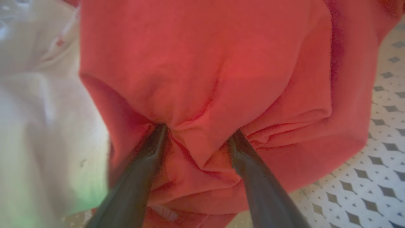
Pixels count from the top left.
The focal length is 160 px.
**Question:** How far does the spot at pixel (369, 161) lie from the point of view of this shot? Reply in plain English.
**Answer:** The depth is 195 millimeters.

**Question:** What's the 3D distance the spot at pixel (372, 148) to the spot at pixel (339, 181)? Reply in plain English.
**Answer:** Just about 61 millimeters.

**Question:** Compute the depth of the spot at pixel (358, 168) in camera coordinates. Reply in plain English.
**Answer:** The camera is 200 millimeters from the spot at pixel (358, 168).

**Question:** Depth to the spot at pixel (366, 164), please. Reply in plain English.
**Answer:** Around 197 millimeters.

**Question:** Distance from the spot at pixel (369, 161) to the spot at pixel (366, 164)? Reply in plain English.
**Answer:** approx 6 millimeters

**Question:** What depth would a depth sensor at the camera report for the spot at pixel (339, 181)? Reply in plain English.
**Answer:** About 205 millimeters.

**Question:** Estimate the distance from the camera to the spot at pixel (372, 148). Reply in plain English.
**Answer:** Roughly 190 millimeters.

